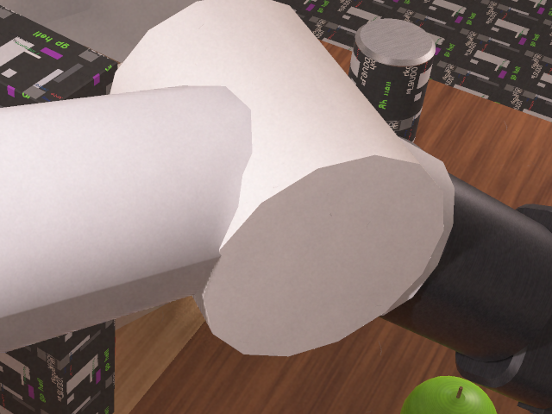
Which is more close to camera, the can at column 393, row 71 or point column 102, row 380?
Point column 102, row 380.
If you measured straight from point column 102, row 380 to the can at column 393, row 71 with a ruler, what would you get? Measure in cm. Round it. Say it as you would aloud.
Forty centimetres.
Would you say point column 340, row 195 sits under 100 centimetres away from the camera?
Yes.
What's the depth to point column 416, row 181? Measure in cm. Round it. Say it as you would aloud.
Forty-two centimetres.
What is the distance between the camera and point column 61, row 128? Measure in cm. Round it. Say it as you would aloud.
Thirty-six centimetres.
